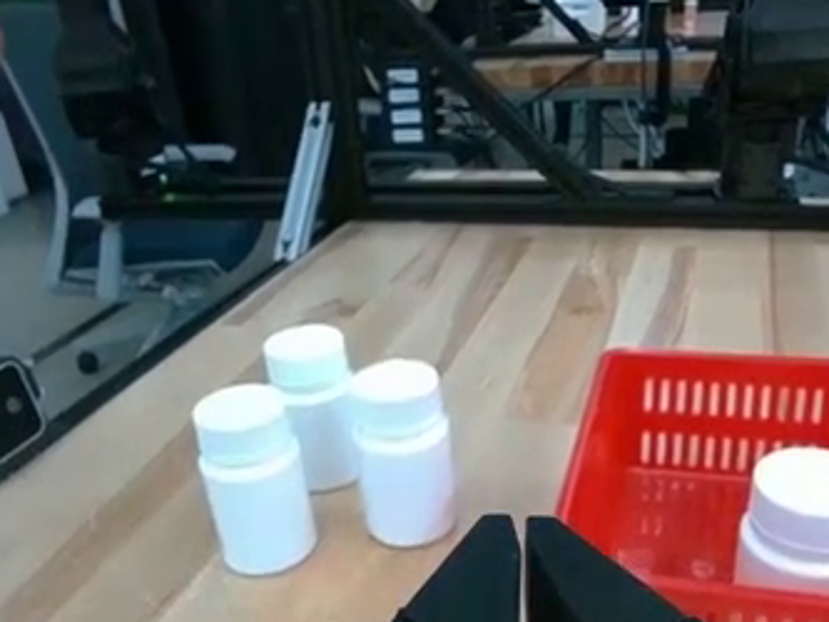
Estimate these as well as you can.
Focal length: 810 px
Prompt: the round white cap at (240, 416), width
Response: Something like 3.3 cm.

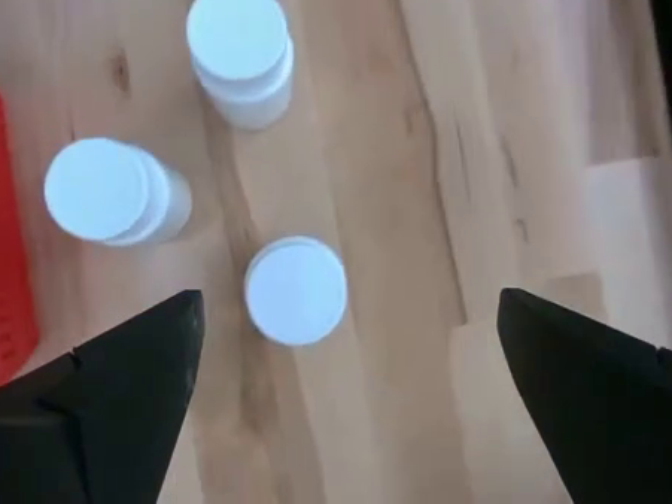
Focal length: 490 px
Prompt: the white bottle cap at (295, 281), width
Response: Something like 3.5 cm.

